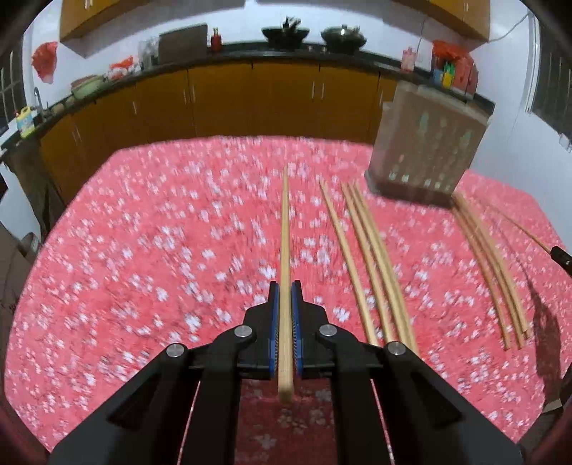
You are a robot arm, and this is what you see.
The surface at column 369, row 357 has a depth from the camera of 62 millimeters.
The red floral tablecloth at column 143, row 250 appears at a camera distance of 186 millimeters.
In the real scene, the red floral tablecloth at column 143, row 250 and the surface at column 139, row 352 are separated by 102 millimeters, point to point.
Ranking the surface at column 108, row 337 and the surface at column 215, row 117 by depth, the farther comes out as the surface at column 215, row 117.
Ranking the surface at column 260, row 187 and the surface at column 177, row 380 by depth, the farther comes out as the surface at column 260, row 187.
The distance between the camera and the surface at column 264, row 50 comes out to 1088 millimeters.
Seen from the camera, the surface at column 139, row 352 lies at a depth of 122 millimeters.
